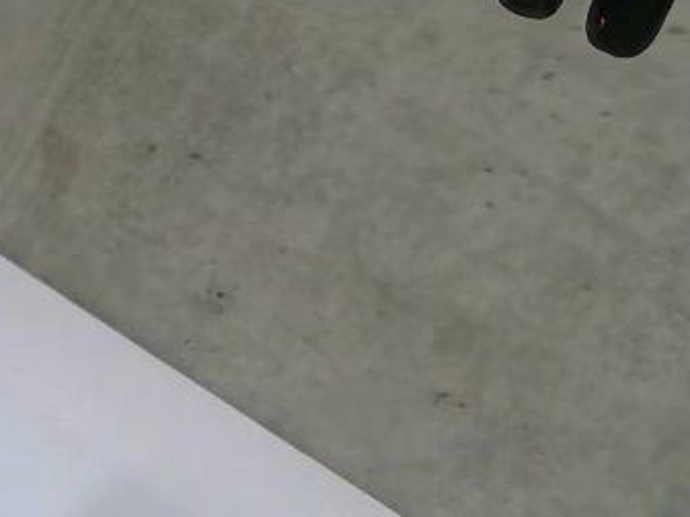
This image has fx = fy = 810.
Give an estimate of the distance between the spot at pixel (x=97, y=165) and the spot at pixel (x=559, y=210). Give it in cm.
37.9 cm
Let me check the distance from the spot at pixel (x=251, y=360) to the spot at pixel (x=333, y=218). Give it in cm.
14.2 cm
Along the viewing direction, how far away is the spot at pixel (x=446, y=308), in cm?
66.6 cm
